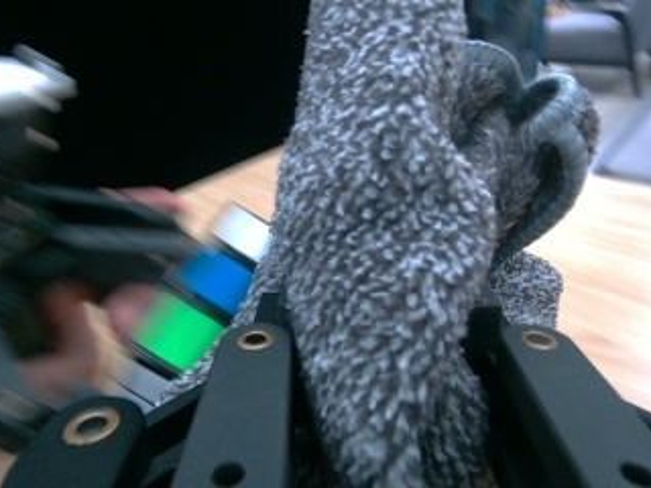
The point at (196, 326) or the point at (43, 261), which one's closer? The point at (196, 326).
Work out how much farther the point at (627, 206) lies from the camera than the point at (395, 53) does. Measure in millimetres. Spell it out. Three hundred thirty millimetres.
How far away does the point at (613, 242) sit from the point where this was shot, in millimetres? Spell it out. Three hundred fifty-seven millimetres.
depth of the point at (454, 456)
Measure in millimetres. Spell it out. Sixty-seven millimetres.
